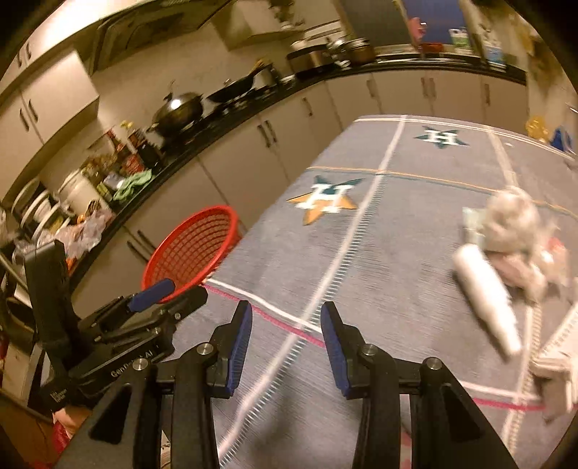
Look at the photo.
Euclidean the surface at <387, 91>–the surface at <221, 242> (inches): 55.8
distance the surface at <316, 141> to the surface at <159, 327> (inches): 56.6
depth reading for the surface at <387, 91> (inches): 41.3
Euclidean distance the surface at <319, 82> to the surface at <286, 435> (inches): 66.6
